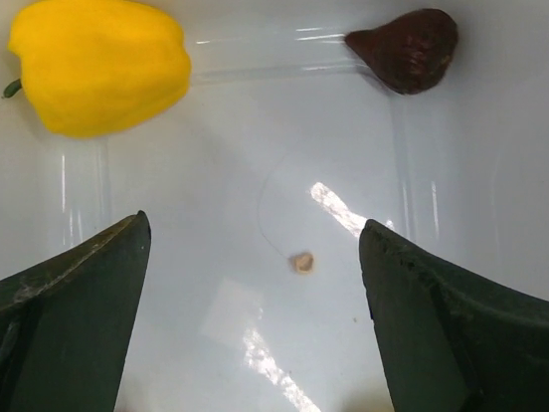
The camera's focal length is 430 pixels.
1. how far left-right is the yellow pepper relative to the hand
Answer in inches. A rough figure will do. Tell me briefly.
I'd say 3 in to the left.
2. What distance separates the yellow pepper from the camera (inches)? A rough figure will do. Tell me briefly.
About 9 in.
